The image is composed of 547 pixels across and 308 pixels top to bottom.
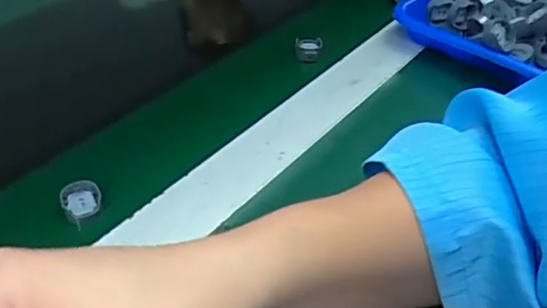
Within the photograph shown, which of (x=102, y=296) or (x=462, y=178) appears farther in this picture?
(x=462, y=178)

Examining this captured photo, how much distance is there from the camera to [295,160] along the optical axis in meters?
0.410

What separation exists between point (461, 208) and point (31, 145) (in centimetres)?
81.2

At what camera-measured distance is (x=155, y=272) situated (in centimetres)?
18.0

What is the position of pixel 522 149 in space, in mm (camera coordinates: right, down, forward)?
(109, -2, 247)

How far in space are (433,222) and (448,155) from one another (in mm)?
37

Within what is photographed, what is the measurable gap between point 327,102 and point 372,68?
0.068 m

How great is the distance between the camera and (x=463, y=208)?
0.246m

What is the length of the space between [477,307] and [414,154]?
0.080 meters

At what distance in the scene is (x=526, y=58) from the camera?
0.470 metres

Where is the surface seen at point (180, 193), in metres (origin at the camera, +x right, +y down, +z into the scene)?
(-0.063, 0.027, 0.383)

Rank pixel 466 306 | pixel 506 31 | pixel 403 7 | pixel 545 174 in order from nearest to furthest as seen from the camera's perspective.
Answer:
pixel 545 174
pixel 466 306
pixel 506 31
pixel 403 7

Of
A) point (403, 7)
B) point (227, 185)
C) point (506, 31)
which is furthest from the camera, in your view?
point (403, 7)

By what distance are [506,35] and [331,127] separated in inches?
6.78

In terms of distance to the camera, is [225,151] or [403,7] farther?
[403,7]

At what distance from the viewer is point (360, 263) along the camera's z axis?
0.744ft

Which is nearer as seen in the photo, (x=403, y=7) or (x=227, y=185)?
(x=227, y=185)

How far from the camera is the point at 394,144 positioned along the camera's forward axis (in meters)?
0.296

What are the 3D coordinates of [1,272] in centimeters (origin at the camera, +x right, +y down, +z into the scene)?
(-8.0, 3.5, 16.6)

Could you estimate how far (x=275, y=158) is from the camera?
41.2cm

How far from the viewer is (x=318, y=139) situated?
0.431 metres

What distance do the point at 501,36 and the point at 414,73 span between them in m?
0.076

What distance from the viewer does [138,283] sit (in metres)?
0.173
